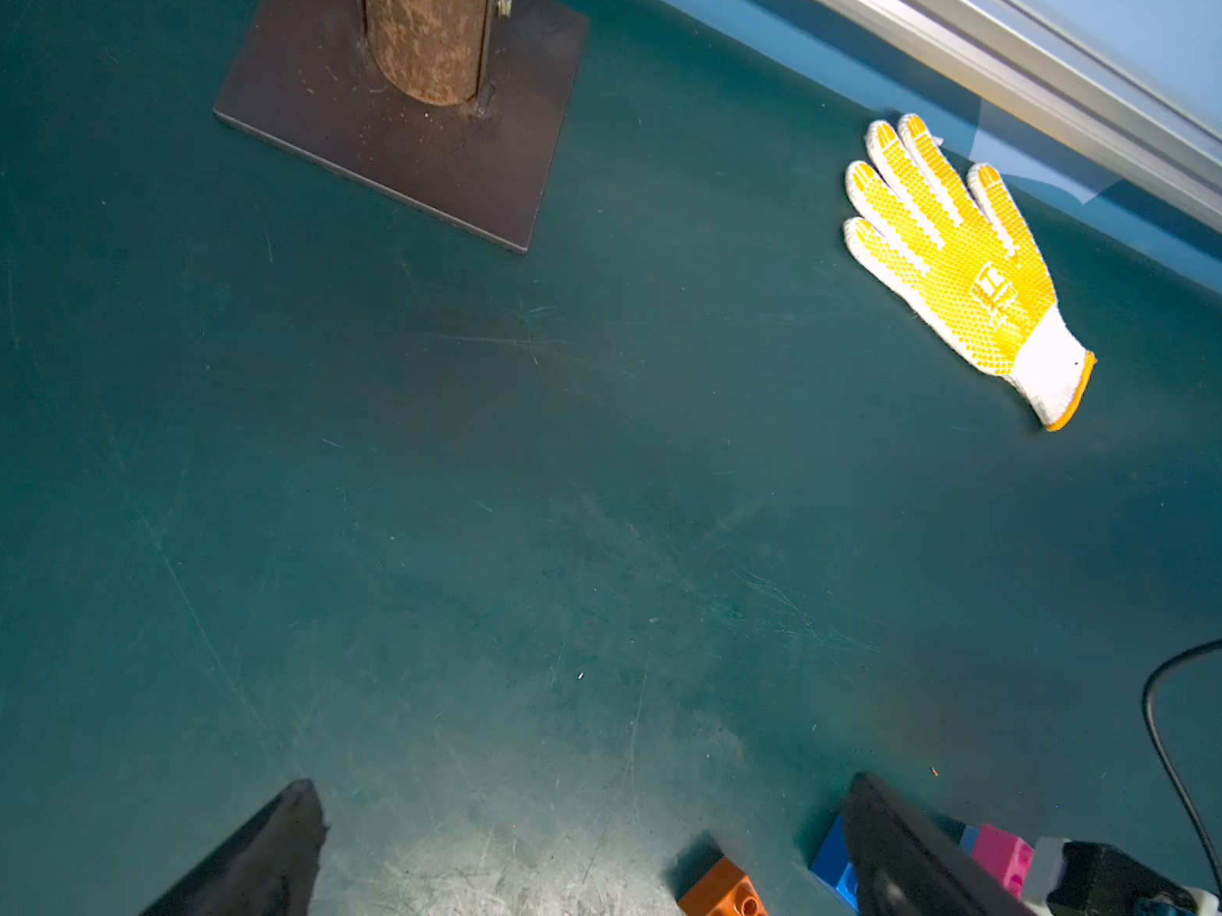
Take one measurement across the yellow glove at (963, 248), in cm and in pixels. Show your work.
Actual size ≈ 20.2 cm
Edge pixels: (875, 167), (1091, 367)
Size in the image = √((1091 - 875)² + (367 - 167)²) = 294 px
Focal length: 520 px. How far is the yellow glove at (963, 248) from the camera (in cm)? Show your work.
Depth = focal length · actual size / size in the image = 520 · 20.2 / 294 = 35.7 cm
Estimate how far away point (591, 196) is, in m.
0.284
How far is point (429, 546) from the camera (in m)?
0.233
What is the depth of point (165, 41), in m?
0.233
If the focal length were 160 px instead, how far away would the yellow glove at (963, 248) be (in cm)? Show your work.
Depth = focal length · actual size / size in the image = 160 · 20.2 / 294 = 11.0 cm
